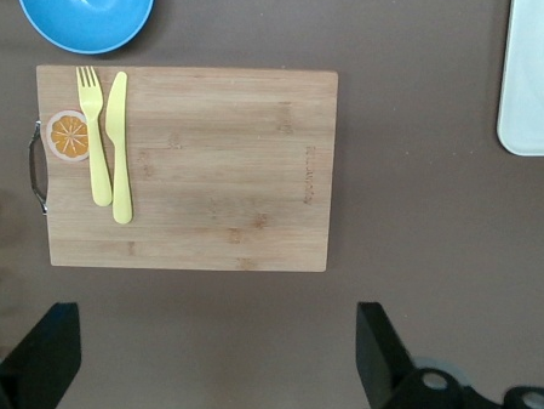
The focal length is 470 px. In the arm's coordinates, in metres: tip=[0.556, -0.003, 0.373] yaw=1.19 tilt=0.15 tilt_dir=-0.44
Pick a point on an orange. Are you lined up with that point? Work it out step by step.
Orange: pixel (66, 129)
Spot straight below the gripper: (241, 112)
Offset right in the image ≈ -0.195 m
Offset up in the image ≈ -0.013 m
Image right, in the arm's axes = (cos(yaw), sin(yaw)) = (cos(1.19), sin(1.19)) = (0.372, 0.928)
Image up, in the arm's axes = (-sin(yaw), cos(yaw)) = (-0.928, 0.372)
Move = offset right × image right + offset up × image up = -0.195 × (0.372, 0.928) + (-0.013) × (-0.928, 0.372) = (-0.060, -0.186) m
New position = tip + move = (0.556, -0.003) + (-0.060, -0.186) = (0.496, -0.189) m
Length of the move = √((-0.060)² + (-0.186)²) = 0.195 m
Lined up (within 0.02 m)? 0.195 ≥ 0.02, so no
